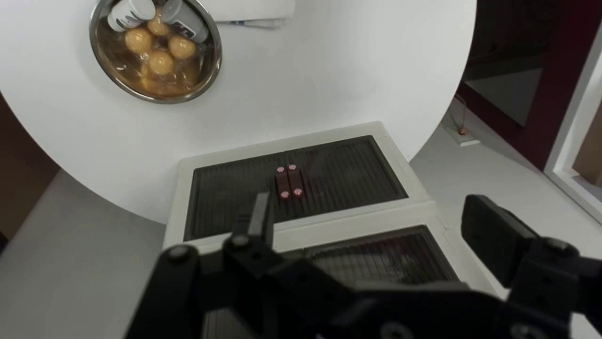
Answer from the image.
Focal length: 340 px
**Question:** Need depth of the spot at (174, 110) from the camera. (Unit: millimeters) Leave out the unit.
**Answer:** 699

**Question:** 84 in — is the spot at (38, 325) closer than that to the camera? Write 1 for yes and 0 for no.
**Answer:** 1

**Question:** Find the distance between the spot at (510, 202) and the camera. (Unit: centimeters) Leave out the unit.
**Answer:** 102.5

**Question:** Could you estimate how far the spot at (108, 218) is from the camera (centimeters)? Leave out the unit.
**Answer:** 115.7

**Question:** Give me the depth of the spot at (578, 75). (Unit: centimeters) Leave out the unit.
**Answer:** 88.6

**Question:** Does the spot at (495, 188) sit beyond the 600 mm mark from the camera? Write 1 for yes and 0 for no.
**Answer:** 1

